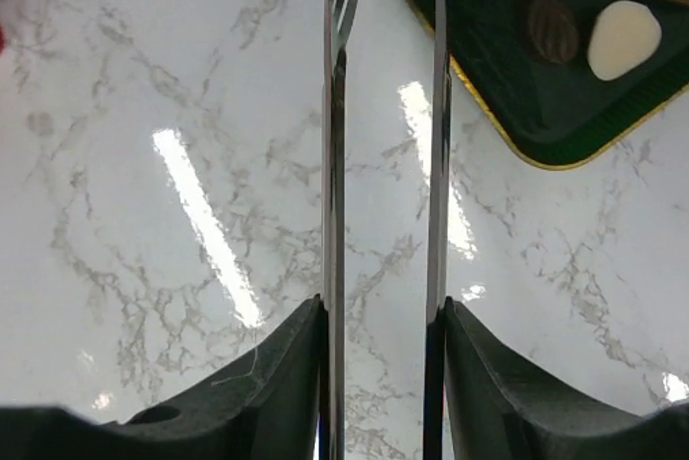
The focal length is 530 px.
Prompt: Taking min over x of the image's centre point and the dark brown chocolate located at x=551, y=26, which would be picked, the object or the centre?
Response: the centre

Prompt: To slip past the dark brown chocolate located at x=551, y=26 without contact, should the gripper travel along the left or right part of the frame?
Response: left

